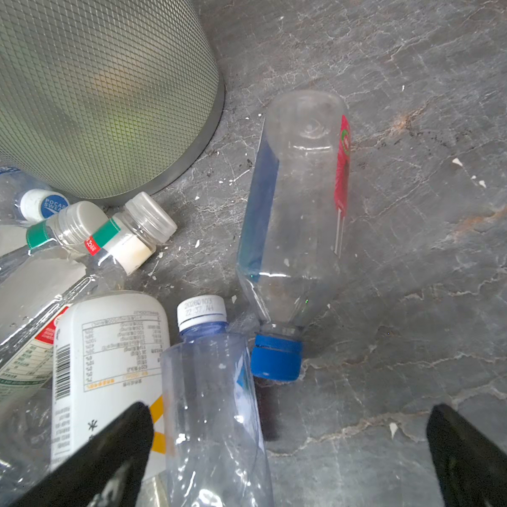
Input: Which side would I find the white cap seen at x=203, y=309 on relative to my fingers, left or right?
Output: left
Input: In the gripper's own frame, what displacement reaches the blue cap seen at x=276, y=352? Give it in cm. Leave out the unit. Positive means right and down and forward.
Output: [-0.6, 3.4, 6.0]
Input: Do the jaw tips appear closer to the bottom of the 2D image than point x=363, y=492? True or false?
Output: False
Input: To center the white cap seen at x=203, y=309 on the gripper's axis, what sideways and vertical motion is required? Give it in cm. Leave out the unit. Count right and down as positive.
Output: [-5.5, 2.8]
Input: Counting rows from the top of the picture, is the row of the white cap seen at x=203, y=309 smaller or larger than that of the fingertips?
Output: Smaller
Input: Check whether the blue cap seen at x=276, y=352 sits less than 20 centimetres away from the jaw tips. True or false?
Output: True
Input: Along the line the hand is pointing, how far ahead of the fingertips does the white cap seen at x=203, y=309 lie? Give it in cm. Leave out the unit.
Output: 9.1
